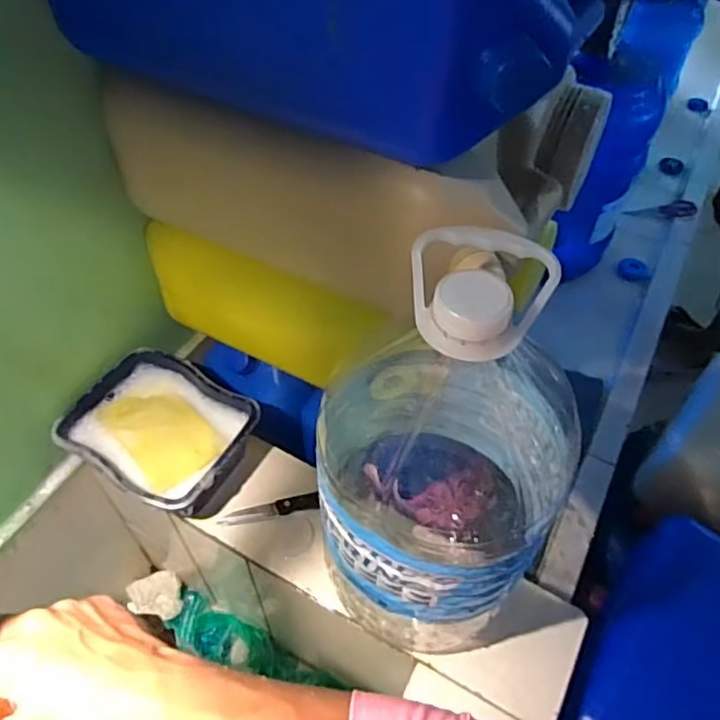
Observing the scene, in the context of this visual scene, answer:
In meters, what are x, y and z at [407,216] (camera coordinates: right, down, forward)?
(0.039, -0.117, 0.495)

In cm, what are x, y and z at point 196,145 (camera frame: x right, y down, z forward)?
(-15.4, -20.1, 57.1)

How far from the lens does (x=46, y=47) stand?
1.976 feet

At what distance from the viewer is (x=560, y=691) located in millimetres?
609

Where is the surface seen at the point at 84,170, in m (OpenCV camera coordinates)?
(-0.312, -0.215, 0.688)

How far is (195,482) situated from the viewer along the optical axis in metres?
0.674

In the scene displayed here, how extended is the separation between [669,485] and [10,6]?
97.8cm

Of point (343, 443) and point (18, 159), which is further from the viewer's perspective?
point (18, 159)

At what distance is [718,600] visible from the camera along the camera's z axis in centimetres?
76.0

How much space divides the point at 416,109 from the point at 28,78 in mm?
422

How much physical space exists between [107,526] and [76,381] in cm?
36.9

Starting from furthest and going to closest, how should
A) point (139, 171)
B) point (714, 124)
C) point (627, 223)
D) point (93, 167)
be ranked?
point (714, 124)
point (627, 223)
point (93, 167)
point (139, 171)

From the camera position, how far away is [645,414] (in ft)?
7.023

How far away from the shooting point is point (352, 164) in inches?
19.50

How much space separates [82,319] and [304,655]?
23.79 inches

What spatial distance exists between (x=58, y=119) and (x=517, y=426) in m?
0.567

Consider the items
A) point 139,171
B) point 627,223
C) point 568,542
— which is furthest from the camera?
point 627,223

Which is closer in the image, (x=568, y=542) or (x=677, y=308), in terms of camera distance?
(x=568, y=542)

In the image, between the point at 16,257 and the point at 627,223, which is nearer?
the point at 16,257

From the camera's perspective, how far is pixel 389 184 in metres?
0.486

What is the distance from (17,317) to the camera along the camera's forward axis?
67.2cm

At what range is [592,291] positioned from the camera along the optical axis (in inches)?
48.47

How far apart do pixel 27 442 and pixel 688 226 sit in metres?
1.287
